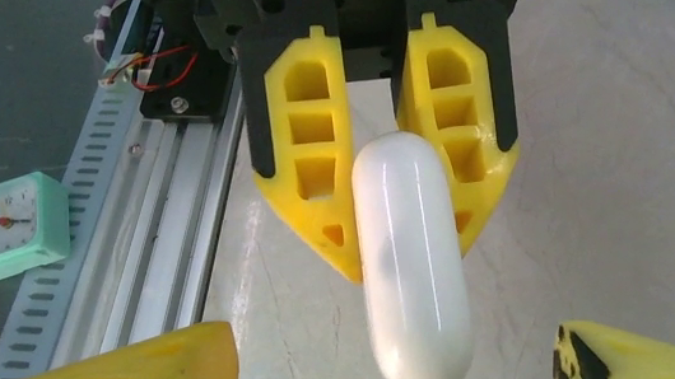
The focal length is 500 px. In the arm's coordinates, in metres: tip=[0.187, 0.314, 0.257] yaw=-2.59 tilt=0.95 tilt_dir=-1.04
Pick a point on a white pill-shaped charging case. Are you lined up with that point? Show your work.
White pill-shaped charging case: pixel (412, 261)
Where the gripper would land if lowered straight down: (394, 354)
Gap right in the image ≈ 0.004 m
Gap up in the image ≈ 0.018 m
Image right, in the arm's axes = (cos(yaw), sin(yaw)) = (cos(-2.59), sin(-2.59)) = (-0.852, -0.524)
Image up, in the arm's axes = (-sin(yaw), cos(yaw)) = (0.524, -0.852)
Move = gap right * image right + gap up * image up = 0.004 * (-0.852, -0.524) + 0.018 * (0.524, -0.852) = (0.006, -0.017) m
Goal = tip + move = (0.187, 0.314) + (0.006, -0.017) = (0.193, 0.297) m
Length of the move = sqrt(0.006^2 + (-0.017)^2) = 0.018 m
Lined up (within 0.02 m)? 0.018 < 0.02, so yes
